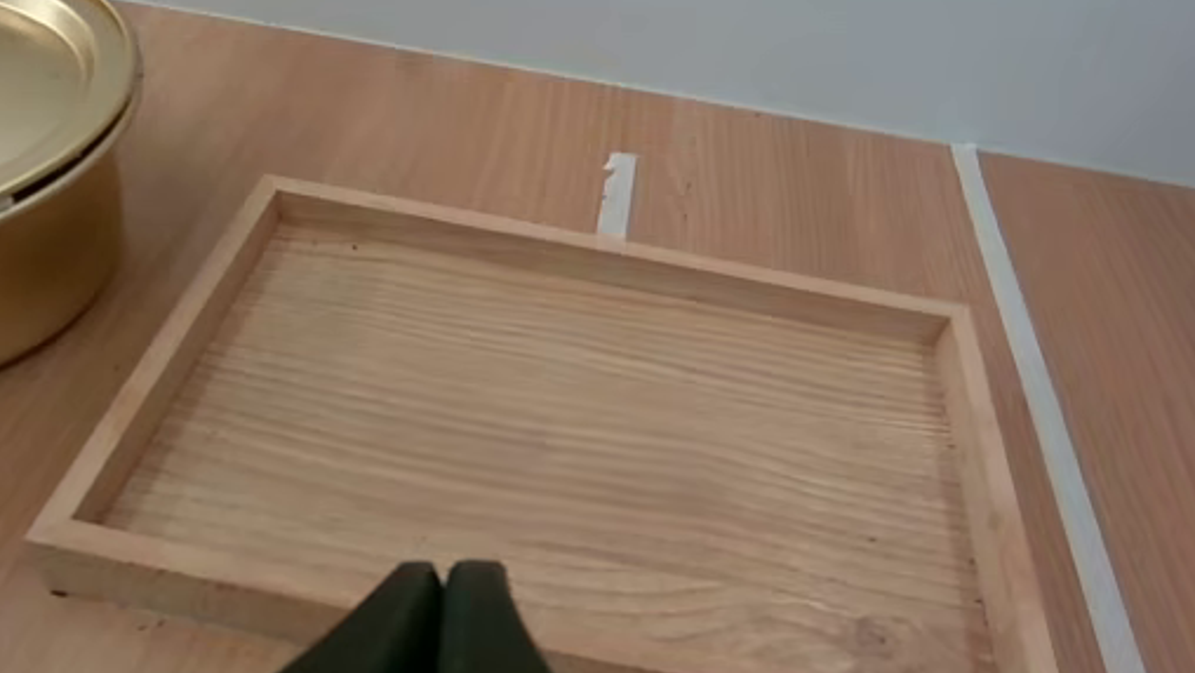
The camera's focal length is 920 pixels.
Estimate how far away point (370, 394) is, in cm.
29.0
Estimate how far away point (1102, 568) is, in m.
0.283
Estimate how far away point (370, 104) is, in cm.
41.9
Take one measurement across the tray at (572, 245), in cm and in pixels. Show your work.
True size ≈ 26.3 cm
Opposite edges: (135, 372), (1031, 556)
Size in the image = √((1031 - 135)² + (556 - 372)²) = 915 px
